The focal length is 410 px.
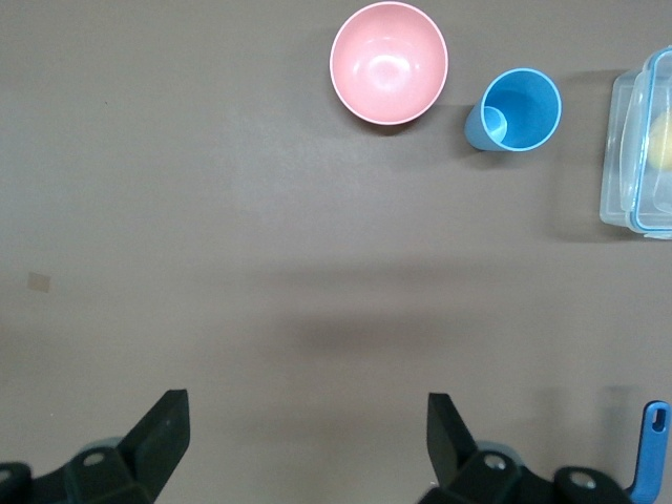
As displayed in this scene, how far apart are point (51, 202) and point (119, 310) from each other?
170 mm

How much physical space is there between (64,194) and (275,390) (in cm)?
39.0

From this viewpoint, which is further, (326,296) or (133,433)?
(326,296)

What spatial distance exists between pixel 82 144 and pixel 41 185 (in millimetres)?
80

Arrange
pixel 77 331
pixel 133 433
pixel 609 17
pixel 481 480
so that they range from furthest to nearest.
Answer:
1. pixel 77 331
2. pixel 609 17
3. pixel 133 433
4. pixel 481 480

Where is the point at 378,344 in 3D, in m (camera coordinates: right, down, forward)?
(0.055, 0.126, 0.561)

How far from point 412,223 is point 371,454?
0.34 metres

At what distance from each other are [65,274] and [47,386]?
168mm

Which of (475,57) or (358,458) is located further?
(358,458)

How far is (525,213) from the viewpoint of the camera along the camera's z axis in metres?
0.54

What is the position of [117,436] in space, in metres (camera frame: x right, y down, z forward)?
(-0.321, 0.265, 0.584)

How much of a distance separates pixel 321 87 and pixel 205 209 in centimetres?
22.0

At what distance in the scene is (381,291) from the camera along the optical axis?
551mm

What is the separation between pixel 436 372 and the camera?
56.5cm

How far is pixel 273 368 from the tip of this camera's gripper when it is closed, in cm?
42.3

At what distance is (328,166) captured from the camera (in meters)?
0.53

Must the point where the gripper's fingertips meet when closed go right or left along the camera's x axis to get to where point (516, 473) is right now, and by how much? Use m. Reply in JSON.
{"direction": "right", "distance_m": 0.055}

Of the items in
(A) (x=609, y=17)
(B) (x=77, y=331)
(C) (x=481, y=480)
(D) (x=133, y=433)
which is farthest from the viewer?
(B) (x=77, y=331)

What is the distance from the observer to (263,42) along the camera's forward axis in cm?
51.2

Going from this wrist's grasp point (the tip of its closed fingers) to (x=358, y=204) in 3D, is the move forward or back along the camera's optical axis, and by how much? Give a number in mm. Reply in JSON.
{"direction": "forward", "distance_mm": 373}

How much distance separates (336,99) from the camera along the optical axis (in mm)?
520

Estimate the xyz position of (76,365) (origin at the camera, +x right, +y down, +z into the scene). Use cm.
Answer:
(-37.2, 15.9, 57.0)

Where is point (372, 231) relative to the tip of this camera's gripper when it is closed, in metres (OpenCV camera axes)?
(0.055, -0.089, 0.377)

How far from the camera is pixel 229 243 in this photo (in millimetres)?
545

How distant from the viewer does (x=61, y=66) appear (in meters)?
0.52

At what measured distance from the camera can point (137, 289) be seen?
55.5 cm

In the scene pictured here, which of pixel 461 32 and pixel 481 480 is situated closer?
pixel 481 480
